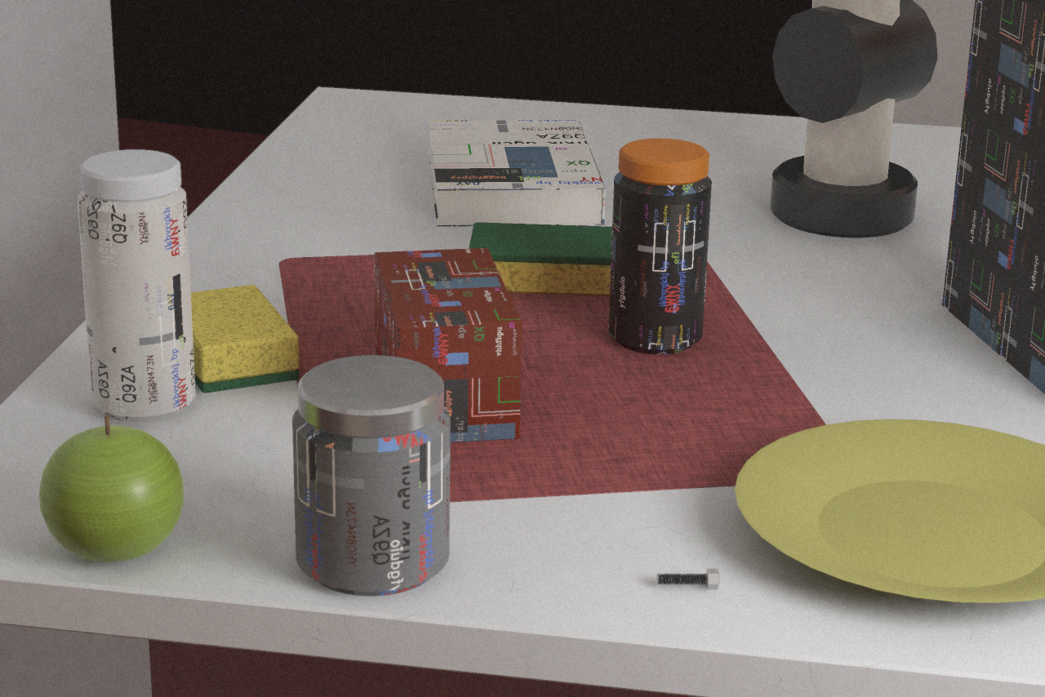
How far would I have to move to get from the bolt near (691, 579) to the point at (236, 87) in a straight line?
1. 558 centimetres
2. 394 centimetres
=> 2
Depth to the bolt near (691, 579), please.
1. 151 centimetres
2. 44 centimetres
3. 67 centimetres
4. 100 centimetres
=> 4
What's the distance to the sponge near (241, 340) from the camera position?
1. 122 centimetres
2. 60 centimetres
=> 1
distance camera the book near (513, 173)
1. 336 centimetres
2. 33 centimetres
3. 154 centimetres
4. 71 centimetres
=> 3
